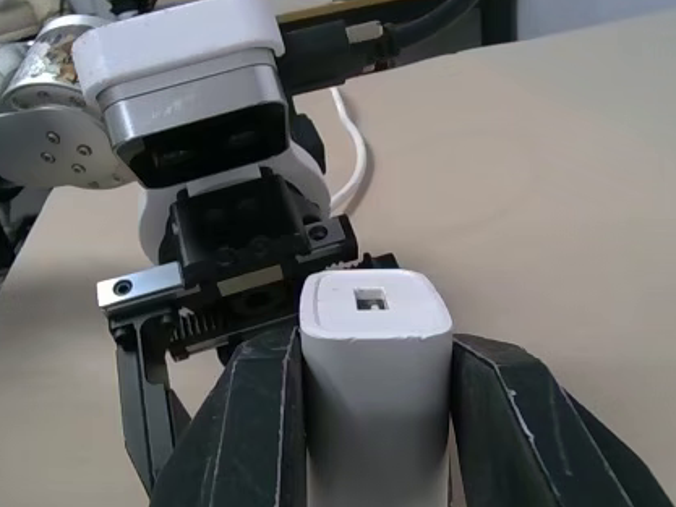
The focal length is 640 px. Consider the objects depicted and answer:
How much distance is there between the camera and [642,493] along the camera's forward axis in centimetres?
6.2

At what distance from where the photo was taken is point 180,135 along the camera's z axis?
0.14 m

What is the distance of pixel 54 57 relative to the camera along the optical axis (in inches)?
9.26

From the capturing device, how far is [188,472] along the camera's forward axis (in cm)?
6.1

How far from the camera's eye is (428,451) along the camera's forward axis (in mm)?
92

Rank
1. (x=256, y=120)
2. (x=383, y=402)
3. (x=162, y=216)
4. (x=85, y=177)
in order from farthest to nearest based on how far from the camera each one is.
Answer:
(x=85, y=177), (x=162, y=216), (x=256, y=120), (x=383, y=402)

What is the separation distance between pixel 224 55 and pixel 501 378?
0.09 meters

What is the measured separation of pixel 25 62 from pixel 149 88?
0.451 feet

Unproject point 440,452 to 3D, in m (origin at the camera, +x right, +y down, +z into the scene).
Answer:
(0.015, 0.030, 0.094)

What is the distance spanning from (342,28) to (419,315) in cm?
9.4

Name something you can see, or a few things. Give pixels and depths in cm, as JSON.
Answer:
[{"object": "white charger", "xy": [376, 415], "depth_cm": 8.7}]

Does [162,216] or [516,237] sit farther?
[516,237]

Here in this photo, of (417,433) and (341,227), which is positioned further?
(341,227)

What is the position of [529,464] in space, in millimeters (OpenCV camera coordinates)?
(19, 21, 64)

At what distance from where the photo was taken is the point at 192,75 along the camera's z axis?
0.13 m

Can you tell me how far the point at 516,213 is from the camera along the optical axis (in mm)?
326

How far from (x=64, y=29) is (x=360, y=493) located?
0.22 m

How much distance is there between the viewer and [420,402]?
0.289 feet
